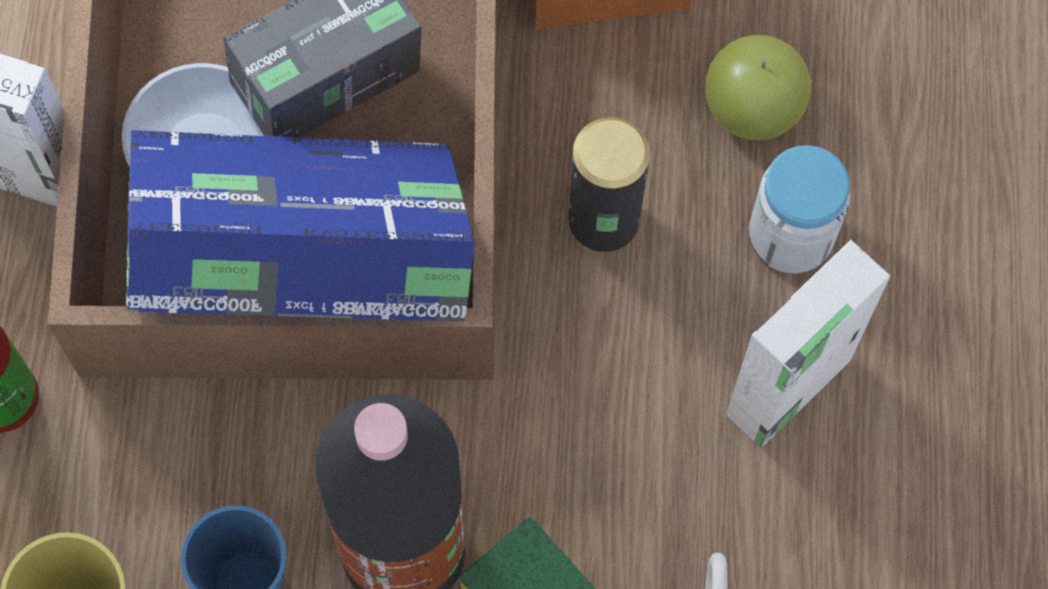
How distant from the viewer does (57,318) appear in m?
1.525

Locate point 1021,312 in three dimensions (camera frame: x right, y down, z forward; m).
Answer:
(0.366, 0.013, 1.659)

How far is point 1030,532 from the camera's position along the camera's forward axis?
5.262 ft

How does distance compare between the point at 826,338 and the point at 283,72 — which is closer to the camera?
the point at 826,338

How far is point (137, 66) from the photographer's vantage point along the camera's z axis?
5.630ft

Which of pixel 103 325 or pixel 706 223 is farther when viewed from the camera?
pixel 706 223

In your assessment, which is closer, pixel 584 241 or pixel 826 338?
pixel 826 338

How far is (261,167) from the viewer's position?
5.111 ft

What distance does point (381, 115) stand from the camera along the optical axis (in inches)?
67.09

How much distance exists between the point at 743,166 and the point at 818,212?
13.5cm

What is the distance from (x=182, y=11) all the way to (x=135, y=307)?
33.4cm

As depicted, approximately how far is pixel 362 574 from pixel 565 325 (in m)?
0.263

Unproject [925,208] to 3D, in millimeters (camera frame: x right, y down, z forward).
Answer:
(300, -65, 1686)

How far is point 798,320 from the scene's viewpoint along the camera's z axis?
1461 millimetres

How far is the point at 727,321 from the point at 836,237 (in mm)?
100

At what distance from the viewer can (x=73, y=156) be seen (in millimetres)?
1564

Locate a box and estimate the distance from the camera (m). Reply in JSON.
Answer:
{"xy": [320, 60], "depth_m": 1.595}

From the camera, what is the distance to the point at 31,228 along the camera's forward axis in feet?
5.495
